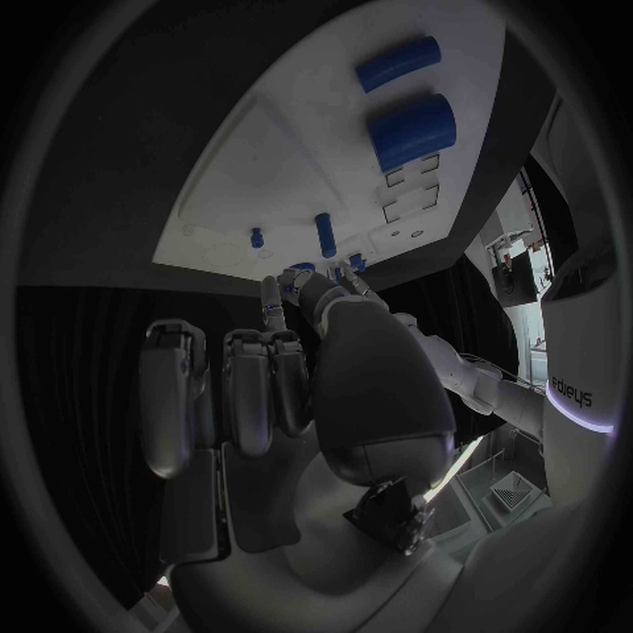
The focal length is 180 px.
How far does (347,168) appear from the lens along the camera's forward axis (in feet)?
0.462

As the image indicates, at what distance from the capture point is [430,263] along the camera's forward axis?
51.3cm

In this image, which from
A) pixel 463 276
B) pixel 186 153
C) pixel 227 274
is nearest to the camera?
pixel 186 153

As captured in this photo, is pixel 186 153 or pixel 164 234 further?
pixel 164 234

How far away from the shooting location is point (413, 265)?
507 millimetres

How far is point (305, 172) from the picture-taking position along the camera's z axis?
12.4cm

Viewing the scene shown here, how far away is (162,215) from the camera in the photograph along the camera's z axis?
0.131m

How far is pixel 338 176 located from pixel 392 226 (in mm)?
132

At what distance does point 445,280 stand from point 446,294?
0.308 ft

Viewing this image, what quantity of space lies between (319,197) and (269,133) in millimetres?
75

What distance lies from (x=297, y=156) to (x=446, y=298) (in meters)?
1.535

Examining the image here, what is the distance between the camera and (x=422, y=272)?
2.041ft

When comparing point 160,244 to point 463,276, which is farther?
point 463,276

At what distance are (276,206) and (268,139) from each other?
6.3 cm

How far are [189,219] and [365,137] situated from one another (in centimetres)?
15.9

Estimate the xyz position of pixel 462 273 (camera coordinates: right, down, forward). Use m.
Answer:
(1.212, -0.272, 1.114)

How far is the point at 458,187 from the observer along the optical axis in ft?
0.553

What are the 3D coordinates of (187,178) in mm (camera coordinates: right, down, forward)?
(-103, -92, 111)

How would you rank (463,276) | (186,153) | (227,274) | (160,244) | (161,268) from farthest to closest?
(463,276)
(227,274)
(161,268)
(160,244)
(186,153)

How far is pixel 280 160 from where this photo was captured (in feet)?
0.354

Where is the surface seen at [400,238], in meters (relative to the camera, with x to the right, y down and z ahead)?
(0.158, -0.111, 0.283)

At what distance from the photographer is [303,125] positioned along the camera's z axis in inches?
3.82
